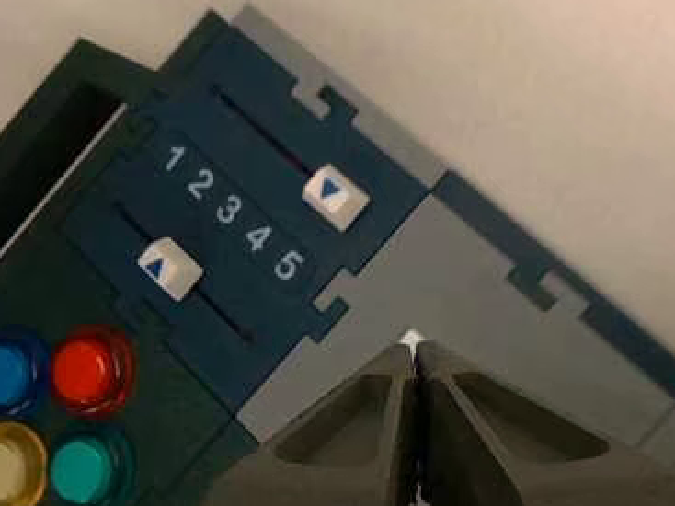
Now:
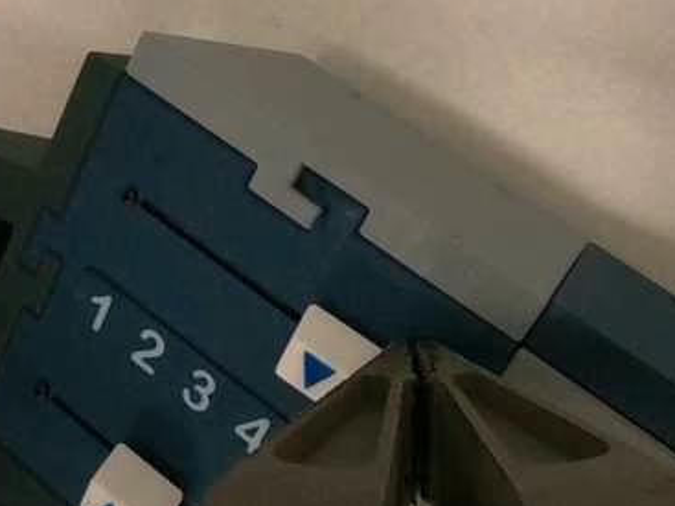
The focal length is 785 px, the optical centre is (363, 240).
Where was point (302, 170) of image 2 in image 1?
[325, 86]
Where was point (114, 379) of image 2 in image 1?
[170, 201]
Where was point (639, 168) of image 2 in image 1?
[512, 176]
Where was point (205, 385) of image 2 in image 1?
[234, 206]
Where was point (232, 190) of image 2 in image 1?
[280, 93]
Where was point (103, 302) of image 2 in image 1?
[179, 151]
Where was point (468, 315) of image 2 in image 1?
[404, 173]
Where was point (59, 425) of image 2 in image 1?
[119, 230]
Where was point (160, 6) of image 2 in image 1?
hidden
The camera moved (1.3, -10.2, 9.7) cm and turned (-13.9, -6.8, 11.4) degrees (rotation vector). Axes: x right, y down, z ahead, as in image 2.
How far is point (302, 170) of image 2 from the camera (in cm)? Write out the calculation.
Same point in image 1: (325, 86)
Lens distortion: small
With the camera's turn undone = (325, 86) rotated by (13.9, 6.8, -11.4) degrees = (367, -122)
Disparity in y = -122 - 170 = -292 px
Pixels from centre = -122 - 240 = -362 px
Depth = (focal length × move down - pixels from centre × move ahead) / disparity = (785 × (-10.2) - (-362) × 9.7) / (-292) = (-8007 - (-3511.4)) / (-292) = -4495.6 / (-292) = 15.4 cm
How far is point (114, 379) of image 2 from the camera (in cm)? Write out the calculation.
Same point in image 1: (170, 201)
Lens distortion: small
With the camera's turn undone = (170, 201) rotated by (13.9, 6.8, -11.4) degrees = (238, 39)
Disparity in y = 39 - 379 = -340 px
Pixels from centre = 39 - 240 = -201 px
Depth = (focal length × move down - pixels from centre × move ahead) / disparity = (785 × (-10.2) - (-201) × 9.7) / (-340) = (-8007 - (-1949.7)) / (-340) = -6057.3 / (-340) = 17.8 cm
